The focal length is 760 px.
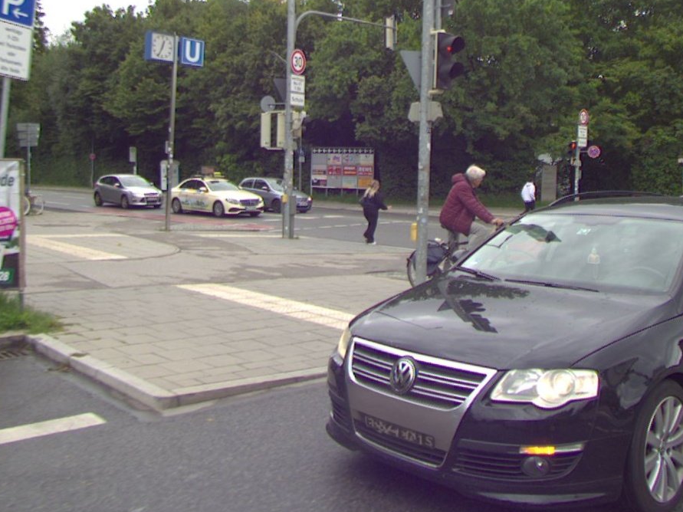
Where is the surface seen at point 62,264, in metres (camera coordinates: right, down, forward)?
(-4.26, 0.12, 11.45)

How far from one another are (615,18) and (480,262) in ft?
147

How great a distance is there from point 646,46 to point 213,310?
123 feet

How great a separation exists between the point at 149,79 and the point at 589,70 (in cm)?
2850

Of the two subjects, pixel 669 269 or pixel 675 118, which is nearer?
pixel 669 269

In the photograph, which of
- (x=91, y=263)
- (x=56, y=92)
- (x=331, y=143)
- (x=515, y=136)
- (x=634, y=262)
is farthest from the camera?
(x=56, y=92)

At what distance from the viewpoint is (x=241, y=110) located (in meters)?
45.1

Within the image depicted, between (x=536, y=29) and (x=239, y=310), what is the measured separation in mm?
31923

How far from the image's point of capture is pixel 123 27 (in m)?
56.9

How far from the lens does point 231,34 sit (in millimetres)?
49124

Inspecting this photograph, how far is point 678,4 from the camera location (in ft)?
130

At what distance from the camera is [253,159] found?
47941mm

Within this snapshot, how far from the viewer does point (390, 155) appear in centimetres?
3991

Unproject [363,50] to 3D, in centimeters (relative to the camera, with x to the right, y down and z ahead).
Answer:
(118, -1075, 4069)

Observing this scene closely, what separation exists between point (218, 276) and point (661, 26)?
3512cm

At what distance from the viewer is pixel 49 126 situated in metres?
69.2

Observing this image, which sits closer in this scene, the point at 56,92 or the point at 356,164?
the point at 356,164

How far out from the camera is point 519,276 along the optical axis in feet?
15.3

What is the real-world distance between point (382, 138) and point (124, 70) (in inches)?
960

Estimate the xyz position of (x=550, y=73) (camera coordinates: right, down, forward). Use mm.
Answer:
(9943, -8363, 36173)

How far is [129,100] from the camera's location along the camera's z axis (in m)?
52.5

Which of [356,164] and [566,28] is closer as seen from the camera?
[566,28]

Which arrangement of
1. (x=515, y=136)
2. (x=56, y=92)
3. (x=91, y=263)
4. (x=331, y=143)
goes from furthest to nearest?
(x=56, y=92) → (x=331, y=143) → (x=515, y=136) → (x=91, y=263)
